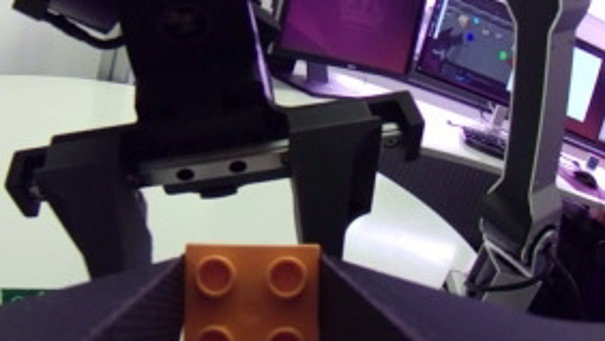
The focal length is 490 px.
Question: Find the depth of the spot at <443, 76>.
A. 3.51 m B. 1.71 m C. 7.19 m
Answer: B

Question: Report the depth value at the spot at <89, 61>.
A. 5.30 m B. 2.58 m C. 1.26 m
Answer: C

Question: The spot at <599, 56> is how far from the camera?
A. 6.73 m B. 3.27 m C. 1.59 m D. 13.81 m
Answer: C

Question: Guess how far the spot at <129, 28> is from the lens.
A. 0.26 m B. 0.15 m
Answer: B

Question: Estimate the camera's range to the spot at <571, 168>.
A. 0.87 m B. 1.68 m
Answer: B

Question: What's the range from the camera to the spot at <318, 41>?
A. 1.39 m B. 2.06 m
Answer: A

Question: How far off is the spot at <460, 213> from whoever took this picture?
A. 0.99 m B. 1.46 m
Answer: B

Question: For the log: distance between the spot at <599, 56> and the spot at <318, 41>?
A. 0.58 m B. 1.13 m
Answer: B

